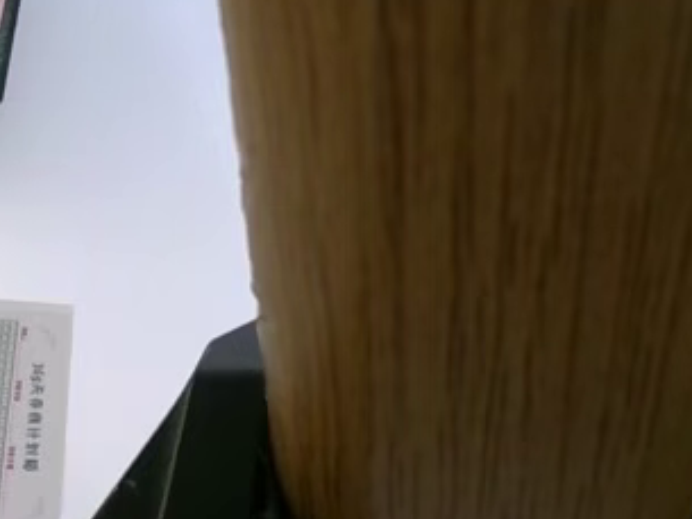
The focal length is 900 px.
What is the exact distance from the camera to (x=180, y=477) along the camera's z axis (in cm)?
6.4

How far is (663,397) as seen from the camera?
5.4 cm

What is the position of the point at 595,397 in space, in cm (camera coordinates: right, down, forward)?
(1.5, 0.8, 5.4)

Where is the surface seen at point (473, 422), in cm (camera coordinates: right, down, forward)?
(0.8, 1.0, 5.5)

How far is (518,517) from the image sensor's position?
0.06 metres

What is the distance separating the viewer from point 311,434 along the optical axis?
58mm

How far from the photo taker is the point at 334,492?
0.195ft

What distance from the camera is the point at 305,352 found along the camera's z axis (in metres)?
0.06

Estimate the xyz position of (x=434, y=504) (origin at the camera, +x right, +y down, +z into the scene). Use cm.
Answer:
(0.6, 1.6, 5.8)

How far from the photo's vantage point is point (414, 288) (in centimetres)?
5.1

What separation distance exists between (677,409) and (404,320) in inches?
0.72

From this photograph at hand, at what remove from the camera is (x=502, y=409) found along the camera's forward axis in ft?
0.18

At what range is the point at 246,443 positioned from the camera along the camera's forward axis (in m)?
0.07
